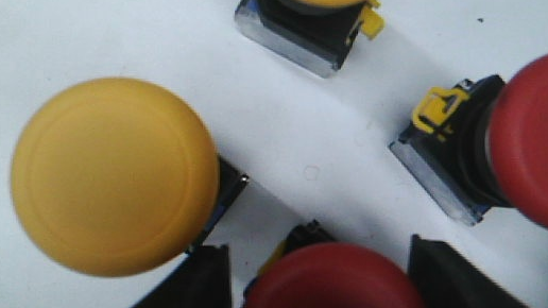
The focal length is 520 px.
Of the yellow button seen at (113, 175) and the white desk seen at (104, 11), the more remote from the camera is the white desk.
